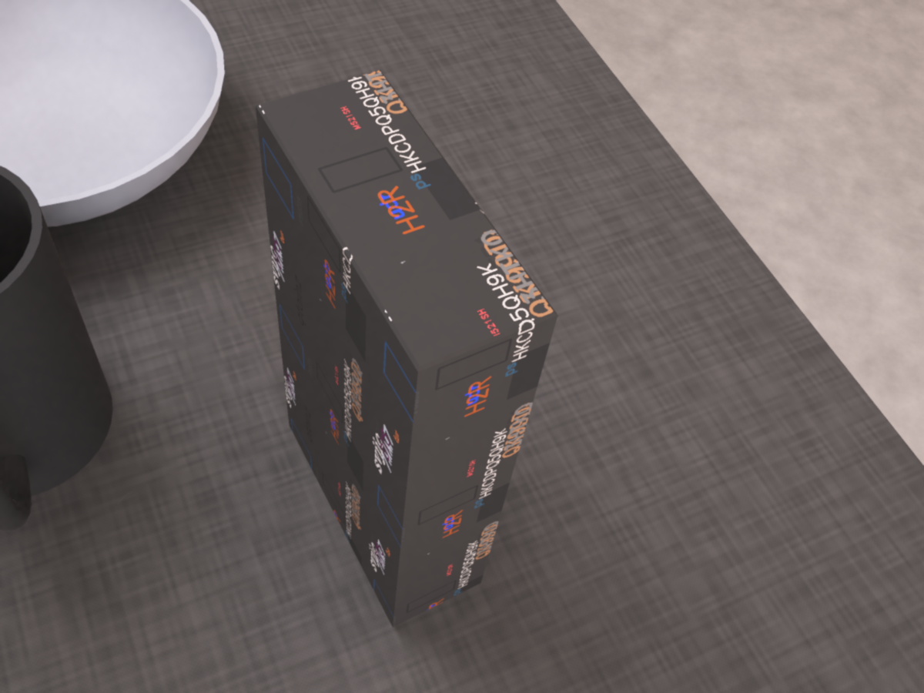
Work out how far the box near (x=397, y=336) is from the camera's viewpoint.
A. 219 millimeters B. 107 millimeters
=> A
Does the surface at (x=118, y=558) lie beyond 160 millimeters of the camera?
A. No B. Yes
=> B
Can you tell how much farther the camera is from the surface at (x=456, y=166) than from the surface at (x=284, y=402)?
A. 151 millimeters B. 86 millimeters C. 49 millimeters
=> B
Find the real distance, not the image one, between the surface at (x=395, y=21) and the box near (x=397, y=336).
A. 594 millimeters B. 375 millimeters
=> B
